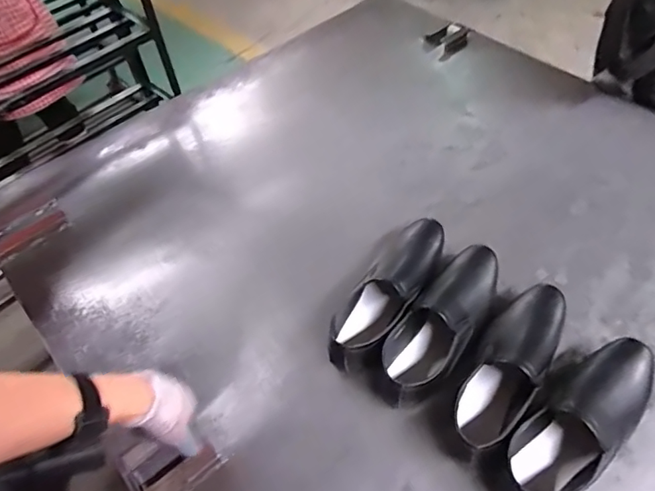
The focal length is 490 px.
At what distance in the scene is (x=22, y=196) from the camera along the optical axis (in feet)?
3.331

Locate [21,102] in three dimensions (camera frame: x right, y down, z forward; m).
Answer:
(-0.743, -0.348, 1.198)

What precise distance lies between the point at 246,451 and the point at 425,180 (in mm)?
591

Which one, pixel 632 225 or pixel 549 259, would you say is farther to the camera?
pixel 632 225

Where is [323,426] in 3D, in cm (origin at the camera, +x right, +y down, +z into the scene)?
(-0.6, 25.2, 68.8)

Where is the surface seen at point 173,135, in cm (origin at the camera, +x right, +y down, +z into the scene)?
(-34.2, -24.4, 109.4)

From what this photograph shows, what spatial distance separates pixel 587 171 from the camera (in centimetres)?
90.4

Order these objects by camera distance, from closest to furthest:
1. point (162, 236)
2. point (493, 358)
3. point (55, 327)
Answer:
point (493, 358), point (55, 327), point (162, 236)

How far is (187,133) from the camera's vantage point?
1.090 metres

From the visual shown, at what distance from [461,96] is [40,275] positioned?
0.976 m

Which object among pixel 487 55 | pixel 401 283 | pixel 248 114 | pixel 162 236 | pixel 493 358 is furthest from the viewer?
pixel 487 55

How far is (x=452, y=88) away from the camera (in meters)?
1.187

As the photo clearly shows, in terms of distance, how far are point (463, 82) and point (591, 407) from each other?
829 millimetres

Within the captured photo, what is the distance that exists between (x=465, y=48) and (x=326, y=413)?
0.971 m

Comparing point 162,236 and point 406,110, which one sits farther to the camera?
point 406,110

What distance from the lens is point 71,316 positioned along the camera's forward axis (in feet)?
2.713

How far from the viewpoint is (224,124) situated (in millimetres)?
1085

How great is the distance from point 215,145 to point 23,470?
0.715 meters

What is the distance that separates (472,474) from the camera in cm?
63.3

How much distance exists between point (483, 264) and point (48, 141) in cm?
135.2

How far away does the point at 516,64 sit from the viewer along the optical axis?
3.983 feet

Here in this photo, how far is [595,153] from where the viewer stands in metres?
0.933

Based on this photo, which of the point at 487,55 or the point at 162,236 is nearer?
the point at 162,236
